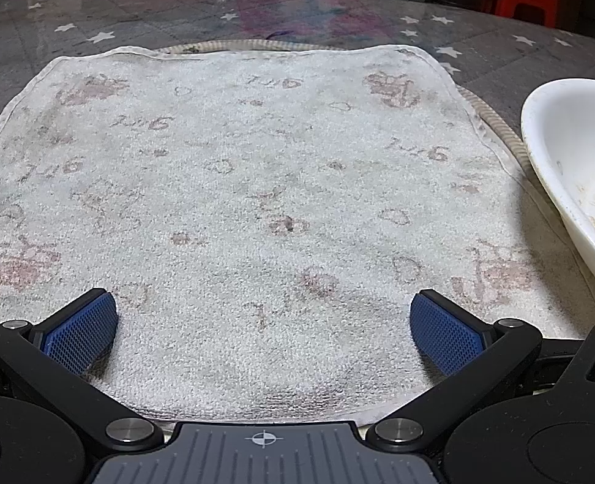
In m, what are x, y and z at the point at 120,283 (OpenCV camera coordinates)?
(-0.066, 0.017, 0.163)

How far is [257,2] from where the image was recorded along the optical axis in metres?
0.410

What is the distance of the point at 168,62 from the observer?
296 mm

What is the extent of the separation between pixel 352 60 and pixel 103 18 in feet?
0.812

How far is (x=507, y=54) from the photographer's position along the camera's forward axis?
0.360m

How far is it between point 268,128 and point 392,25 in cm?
22.0

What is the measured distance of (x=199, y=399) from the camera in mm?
132

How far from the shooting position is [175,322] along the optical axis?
0.153m

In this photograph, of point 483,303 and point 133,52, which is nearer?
point 483,303

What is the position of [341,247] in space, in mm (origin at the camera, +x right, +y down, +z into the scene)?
(18, 2, 184)

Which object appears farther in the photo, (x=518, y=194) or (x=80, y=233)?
(x=518, y=194)

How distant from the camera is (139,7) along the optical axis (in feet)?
1.290

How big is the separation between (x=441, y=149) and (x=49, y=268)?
203mm

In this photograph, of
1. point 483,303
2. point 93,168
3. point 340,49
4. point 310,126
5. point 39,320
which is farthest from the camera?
point 340,49

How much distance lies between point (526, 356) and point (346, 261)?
103 mm

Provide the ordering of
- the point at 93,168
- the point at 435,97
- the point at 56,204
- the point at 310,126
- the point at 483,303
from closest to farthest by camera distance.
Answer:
the point at 483,303 < the point at 56,204 < the point at 93,168 < the point at 310,126 < the point at 435,97

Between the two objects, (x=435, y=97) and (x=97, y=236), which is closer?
(x=97, y=236)

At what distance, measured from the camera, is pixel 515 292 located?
0.552 feet

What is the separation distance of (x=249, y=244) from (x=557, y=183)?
0.123 metres

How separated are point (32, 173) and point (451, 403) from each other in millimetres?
215

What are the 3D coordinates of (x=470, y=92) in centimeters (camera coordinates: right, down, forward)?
(12.2, -10.0, 29.1)

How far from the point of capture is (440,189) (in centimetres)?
21.5

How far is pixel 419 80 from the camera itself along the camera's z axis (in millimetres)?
292
